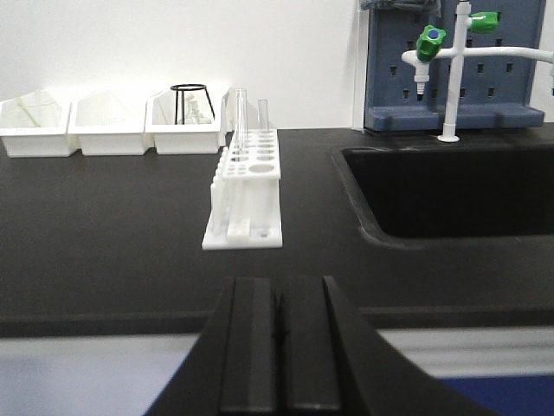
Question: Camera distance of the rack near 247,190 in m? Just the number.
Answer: 0.512

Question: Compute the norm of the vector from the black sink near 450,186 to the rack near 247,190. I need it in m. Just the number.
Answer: 0.592

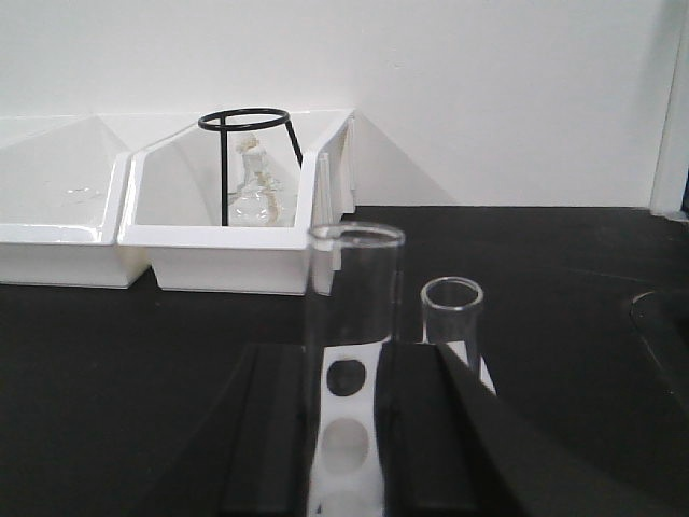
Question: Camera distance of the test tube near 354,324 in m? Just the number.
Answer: 0.101

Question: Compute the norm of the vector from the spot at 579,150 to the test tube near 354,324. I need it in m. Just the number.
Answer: 0.528

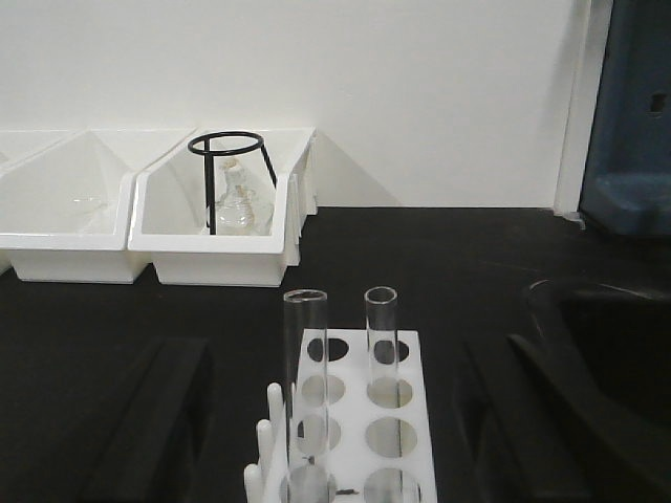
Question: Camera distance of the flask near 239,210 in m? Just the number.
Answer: 0.588

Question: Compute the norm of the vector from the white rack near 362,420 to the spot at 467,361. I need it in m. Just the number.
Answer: 0.156

